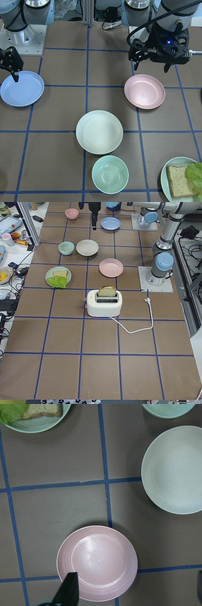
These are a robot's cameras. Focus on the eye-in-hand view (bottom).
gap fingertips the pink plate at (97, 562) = 37.2 centimetres.
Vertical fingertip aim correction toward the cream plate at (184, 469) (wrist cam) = Up.
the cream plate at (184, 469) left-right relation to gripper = Right.
